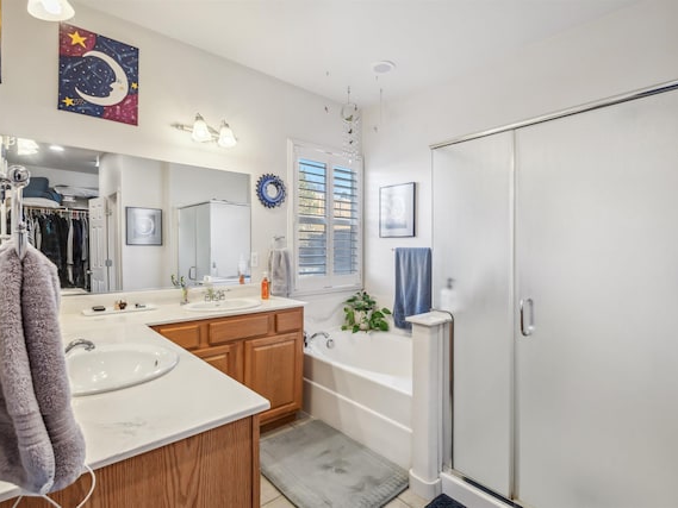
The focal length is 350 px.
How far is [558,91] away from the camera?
7.80 feet

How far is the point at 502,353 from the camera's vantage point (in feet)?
5.38

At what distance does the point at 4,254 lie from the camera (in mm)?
503

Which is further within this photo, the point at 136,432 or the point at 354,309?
the point at 354,309

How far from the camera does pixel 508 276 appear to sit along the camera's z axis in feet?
5.33

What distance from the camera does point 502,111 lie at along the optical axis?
8.78 feet

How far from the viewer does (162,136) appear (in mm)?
2564

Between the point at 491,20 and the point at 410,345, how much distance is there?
2.48 metres

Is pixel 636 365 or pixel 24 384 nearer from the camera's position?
pixel 24 384

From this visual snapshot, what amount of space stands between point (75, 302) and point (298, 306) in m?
1.38

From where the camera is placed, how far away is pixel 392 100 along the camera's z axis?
3.44 meters

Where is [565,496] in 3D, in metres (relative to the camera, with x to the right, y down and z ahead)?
(0.96, 1.03, 1.46)

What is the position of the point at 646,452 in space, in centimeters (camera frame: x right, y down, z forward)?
(114, 74, 127)

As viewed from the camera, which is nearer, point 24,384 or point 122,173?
point 24,384

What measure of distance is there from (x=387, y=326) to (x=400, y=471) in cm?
149

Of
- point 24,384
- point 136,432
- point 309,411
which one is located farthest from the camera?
point 309,411

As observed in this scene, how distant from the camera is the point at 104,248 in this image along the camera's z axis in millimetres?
2307

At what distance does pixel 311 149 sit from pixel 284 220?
76 cm

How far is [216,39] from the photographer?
256 cm

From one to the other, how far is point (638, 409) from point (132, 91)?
10.6 ft

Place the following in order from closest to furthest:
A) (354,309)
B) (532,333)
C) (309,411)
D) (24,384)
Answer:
1. (24,384)
2. (532,333)
3. (309,411)
4. (354,309)

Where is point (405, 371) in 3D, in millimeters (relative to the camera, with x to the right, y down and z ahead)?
(590, 1036, 3070)

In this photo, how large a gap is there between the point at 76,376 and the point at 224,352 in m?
1.03
